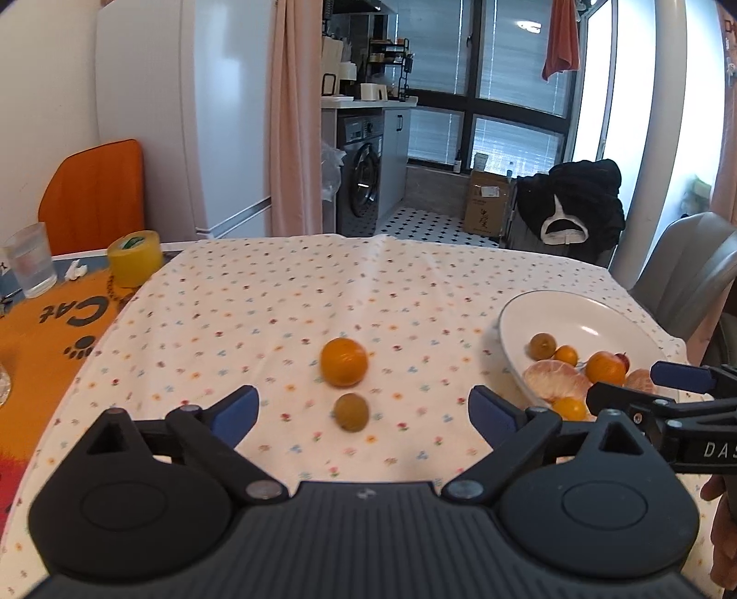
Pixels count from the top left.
Between the spot at (196, 447) and the spot at (394, 94), the lens is nearest to the spot at (196, 447).
Relative to the camera, the spot at (570, 300) sits at a depth of 336 millimeters.
Of the spot at (588, 551) and the spot at (463, 100), the more distant from the viewpoint is the spot at (463, 100).
The vector from the spot at (196, 447) to the spot at (463, 100) has a length of 2843 millimeters.
From the lens, the spot at (285, 146) is about 1060 millimeters away.
